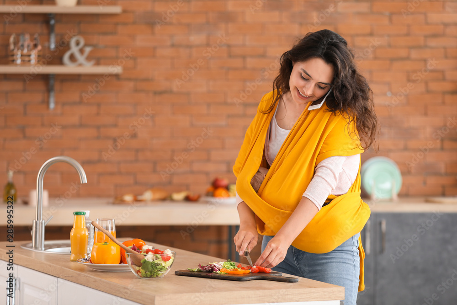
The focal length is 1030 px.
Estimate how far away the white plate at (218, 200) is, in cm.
428.2
